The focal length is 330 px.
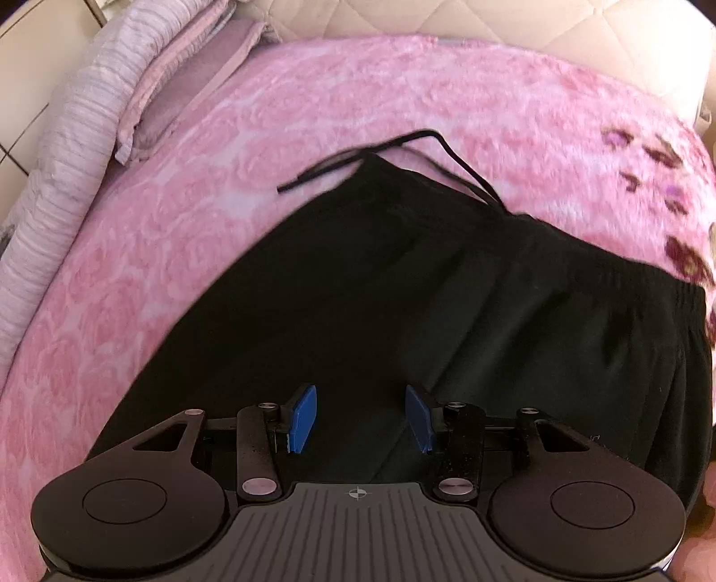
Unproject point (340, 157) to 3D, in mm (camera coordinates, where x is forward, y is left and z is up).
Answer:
(330, 19, 164)

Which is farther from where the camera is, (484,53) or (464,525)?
(484,53)

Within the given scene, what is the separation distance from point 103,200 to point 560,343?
0.70m

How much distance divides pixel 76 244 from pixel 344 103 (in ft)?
1.71

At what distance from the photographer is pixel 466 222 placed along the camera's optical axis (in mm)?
242

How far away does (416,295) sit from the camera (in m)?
0.22

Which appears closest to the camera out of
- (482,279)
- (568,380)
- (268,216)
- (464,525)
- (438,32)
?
(464,525)

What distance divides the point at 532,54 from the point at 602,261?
1.227 ft

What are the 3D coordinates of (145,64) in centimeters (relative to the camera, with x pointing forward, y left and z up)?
(36.1, 35.6, 41.4)

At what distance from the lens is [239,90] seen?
47.6 cm

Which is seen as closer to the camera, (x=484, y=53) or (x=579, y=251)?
(x=579, y=251)

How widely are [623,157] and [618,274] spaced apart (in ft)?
0.52

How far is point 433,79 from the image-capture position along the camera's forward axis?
35.1 centimetres

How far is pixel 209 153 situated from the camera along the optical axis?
41.3 centimetres

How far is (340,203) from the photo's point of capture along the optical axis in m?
0.29

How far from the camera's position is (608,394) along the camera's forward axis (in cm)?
15.9

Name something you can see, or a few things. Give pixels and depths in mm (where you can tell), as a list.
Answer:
- cream quilted headboard [492, 17]
- pink fleece blanket [188, 250]: 336 mm
- black drawstring [402, 141]: 314 mm
- folded lilac striped quilt [80, 134]

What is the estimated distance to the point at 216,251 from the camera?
32.2 cm
